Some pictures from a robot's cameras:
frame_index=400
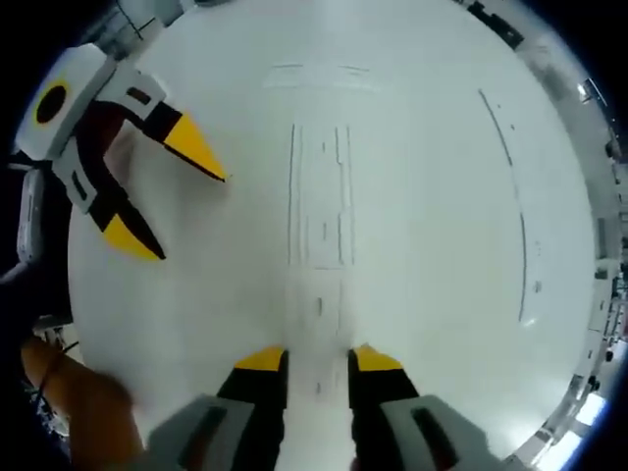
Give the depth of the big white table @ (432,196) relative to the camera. 12.8 centimetres, roughly.
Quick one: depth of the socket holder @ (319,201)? It's roughly 12.5 centimetres from the lens.
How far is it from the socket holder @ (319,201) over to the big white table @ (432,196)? They're about 8.1 centimetres apart.
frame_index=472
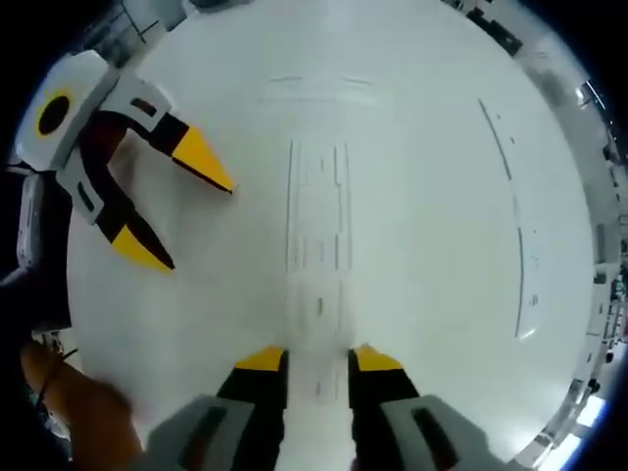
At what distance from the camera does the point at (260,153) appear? 13.5 centimetres.
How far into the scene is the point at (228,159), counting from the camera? It's roughly 13.4 centimetres from the lens.
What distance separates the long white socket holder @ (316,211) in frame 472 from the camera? Depth: 13.2 centimetres.
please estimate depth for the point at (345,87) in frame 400 It's 13.2 centimetres away.
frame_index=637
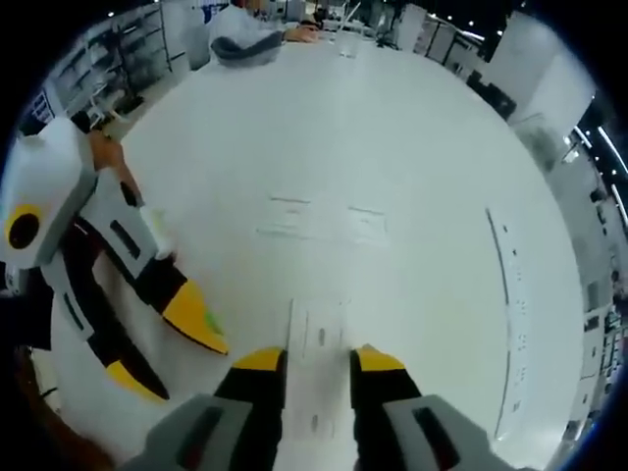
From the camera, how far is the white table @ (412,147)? I'd estimate 22.6 centimetres.
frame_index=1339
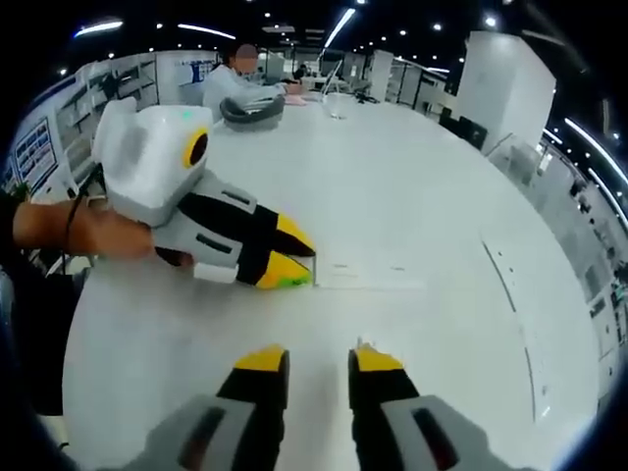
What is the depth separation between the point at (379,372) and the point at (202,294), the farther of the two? Around 8.0 centimetres, I think.
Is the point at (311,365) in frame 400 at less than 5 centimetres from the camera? No.
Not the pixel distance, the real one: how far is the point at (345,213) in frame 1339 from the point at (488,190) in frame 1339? 47.7 centimetres or so.
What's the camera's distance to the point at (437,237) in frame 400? The point at (437,237) in frame 400 sits about 12.6 centimetres away.
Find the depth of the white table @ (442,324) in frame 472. About 12.8 centimetres from the camera.
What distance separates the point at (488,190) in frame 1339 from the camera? I'd say 40.7 centimetres.
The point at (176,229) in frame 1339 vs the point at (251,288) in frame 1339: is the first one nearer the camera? Yes.
